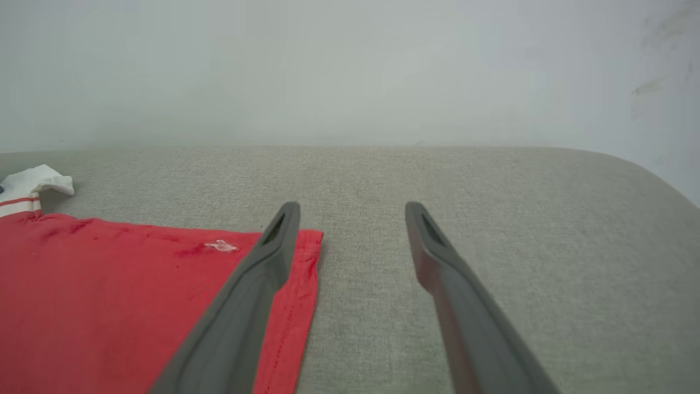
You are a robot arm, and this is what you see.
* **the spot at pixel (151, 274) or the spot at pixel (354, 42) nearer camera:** The spot at pixel (151, 274)
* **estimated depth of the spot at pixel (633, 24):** 0.33 m
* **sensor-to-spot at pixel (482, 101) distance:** 0.42 m
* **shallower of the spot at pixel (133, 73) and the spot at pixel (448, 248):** The spot at pixel (448, 248)
